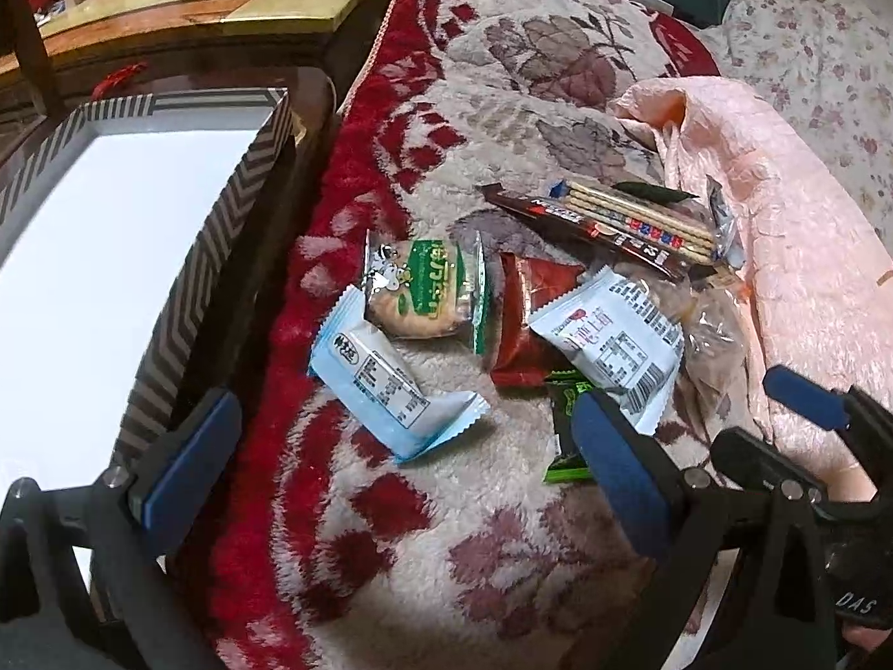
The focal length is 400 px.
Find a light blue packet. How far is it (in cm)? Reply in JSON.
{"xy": [355, 361], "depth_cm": 16.5}
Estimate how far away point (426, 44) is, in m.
0.413
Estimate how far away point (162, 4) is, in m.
0.502
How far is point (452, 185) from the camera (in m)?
0.271
